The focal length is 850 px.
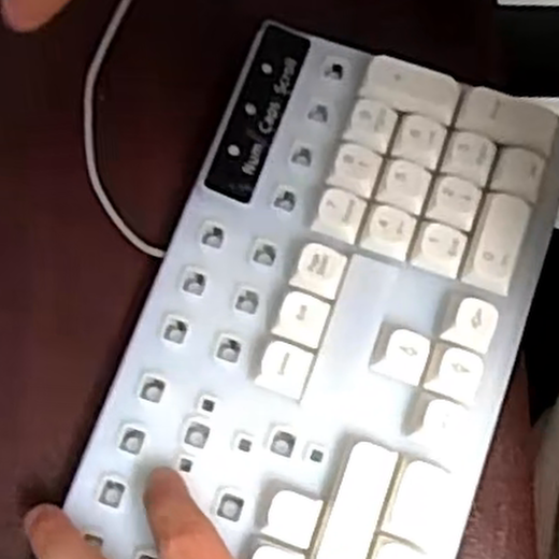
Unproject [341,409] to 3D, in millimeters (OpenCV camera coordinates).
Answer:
(21, 45, 293)

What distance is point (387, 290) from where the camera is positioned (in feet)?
1.012

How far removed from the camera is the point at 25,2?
29.7cm

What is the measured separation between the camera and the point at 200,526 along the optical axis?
242mm

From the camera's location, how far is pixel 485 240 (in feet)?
1.015

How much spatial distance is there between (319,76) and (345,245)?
0.230 feet

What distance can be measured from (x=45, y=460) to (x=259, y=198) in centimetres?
12.5

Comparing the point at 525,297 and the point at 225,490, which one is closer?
the point at 225,490

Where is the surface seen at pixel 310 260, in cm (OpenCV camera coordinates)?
(1.0, -0.6, 30.1)

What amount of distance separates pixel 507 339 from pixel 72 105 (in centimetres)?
18.9

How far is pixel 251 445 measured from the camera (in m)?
0.285

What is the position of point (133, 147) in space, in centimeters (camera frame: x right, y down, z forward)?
(-5.9, -5.3, 34.9)

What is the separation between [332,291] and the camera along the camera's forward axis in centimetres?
30.2

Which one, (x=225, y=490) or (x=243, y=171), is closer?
(x=225, y=490)

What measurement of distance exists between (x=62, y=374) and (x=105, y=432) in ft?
0.140

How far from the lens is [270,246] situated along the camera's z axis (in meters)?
0.313

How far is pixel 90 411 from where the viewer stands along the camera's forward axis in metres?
0.310

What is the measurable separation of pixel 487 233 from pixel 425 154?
37 millimetres

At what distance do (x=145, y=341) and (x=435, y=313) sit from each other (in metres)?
0.104

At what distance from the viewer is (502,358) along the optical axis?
30.1 cm

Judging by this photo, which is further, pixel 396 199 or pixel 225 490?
pixel 396 199
